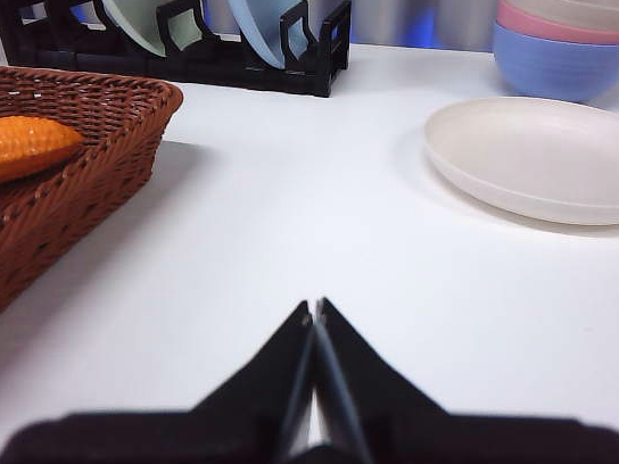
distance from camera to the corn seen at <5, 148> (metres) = 0.341
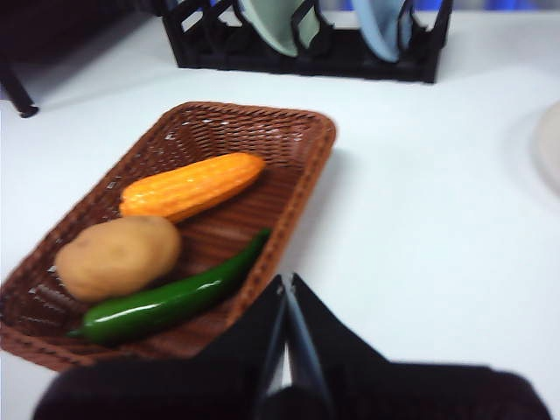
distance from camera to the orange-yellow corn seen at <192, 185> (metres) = 0.362
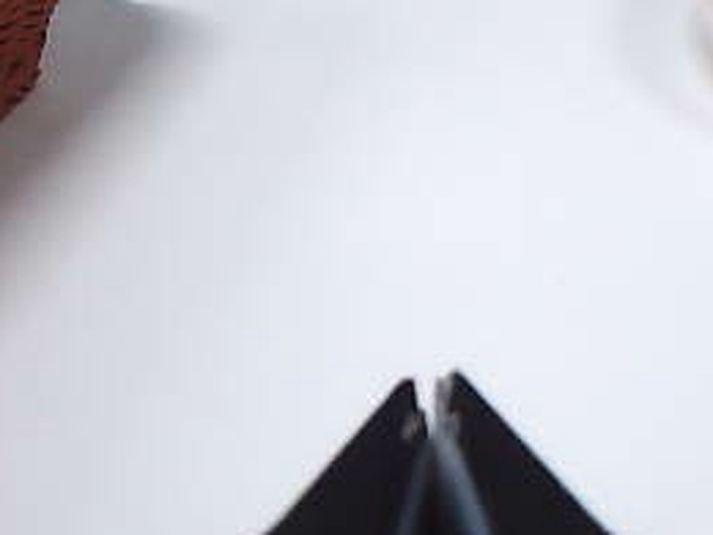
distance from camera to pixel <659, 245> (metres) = 0.338
